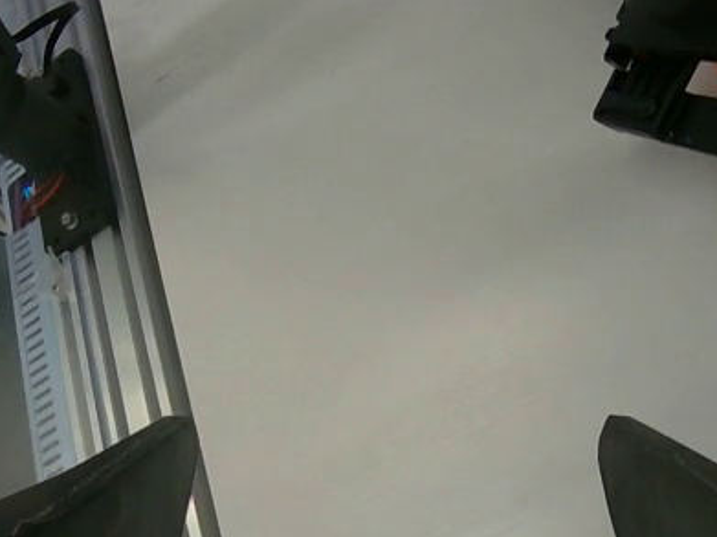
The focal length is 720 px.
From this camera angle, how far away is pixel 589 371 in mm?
353

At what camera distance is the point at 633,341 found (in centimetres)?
34.8

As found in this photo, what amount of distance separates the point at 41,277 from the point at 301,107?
0.257 metres

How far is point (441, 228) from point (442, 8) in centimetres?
15.9

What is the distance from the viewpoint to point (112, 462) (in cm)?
11.7

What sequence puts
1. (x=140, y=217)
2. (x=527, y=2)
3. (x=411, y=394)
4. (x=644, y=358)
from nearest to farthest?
(x=644, y=358) < (x=411, y=394) < (x=527, y=2) < (x=140, y=217)

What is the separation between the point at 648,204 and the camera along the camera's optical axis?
37.0cm

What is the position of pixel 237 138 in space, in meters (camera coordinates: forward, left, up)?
(0.540, 0.087, 0.093)

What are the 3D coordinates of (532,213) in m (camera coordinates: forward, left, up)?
(0.401, -0.097, 0.030)

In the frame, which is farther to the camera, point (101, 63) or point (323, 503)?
point (101, 63)

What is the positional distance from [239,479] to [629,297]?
25.1 centimetres

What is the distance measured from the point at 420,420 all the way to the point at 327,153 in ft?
0.649

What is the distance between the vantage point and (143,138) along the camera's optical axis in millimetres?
594

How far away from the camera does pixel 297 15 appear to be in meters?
0.554

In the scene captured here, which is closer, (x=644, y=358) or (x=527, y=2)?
(x=644, y=358)

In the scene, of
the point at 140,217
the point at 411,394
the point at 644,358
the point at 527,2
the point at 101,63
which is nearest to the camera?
the point at 644,358

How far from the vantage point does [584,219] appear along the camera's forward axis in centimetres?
38.4

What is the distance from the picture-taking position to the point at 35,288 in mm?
592

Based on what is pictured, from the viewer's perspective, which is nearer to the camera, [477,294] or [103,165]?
[477,294]

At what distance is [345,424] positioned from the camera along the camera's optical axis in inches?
16.16

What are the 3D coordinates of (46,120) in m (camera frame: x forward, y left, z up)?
(0.585, 0.241, 0.114)

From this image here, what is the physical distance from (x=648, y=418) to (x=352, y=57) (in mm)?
315
